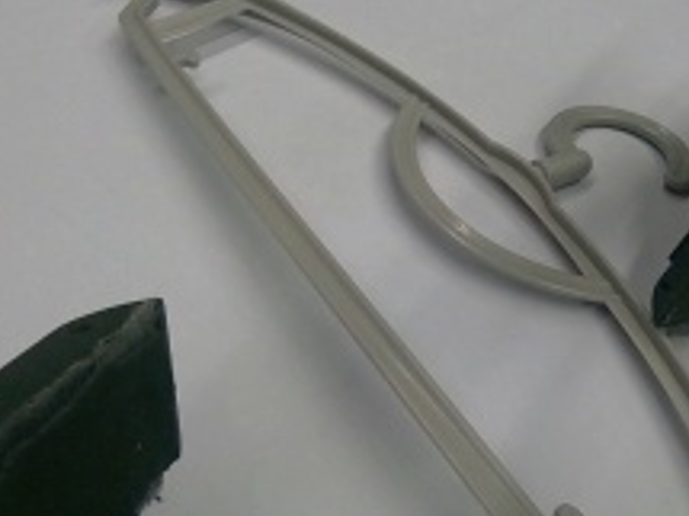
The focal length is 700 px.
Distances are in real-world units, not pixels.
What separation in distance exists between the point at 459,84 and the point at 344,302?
148mm

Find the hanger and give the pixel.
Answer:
[411,360]

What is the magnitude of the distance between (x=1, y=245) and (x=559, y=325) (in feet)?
0.60

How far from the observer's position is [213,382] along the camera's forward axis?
0.20 meters

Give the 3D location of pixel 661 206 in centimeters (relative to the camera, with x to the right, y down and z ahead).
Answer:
(12.9, -2.1, 26.8)

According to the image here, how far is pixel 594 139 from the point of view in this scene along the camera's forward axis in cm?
29.9

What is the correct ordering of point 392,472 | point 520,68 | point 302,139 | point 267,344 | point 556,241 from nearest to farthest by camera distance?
point 392,472 < point 267,344 < point 556,241 < point 302,139 < point 520,68

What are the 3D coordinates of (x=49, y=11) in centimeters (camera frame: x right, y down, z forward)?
(-13.2, -11.2, 34.1)

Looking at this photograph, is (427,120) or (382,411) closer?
(382,411)

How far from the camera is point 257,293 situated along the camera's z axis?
0.23 m

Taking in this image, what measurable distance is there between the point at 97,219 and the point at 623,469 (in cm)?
18.8

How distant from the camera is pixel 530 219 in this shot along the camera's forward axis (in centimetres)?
25.9

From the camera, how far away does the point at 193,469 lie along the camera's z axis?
0.19m

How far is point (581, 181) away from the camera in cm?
27.7

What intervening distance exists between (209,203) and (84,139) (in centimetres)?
5.9

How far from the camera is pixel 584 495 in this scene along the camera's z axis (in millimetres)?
182

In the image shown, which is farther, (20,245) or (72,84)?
(72,84)

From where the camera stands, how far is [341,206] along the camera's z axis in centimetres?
25.9
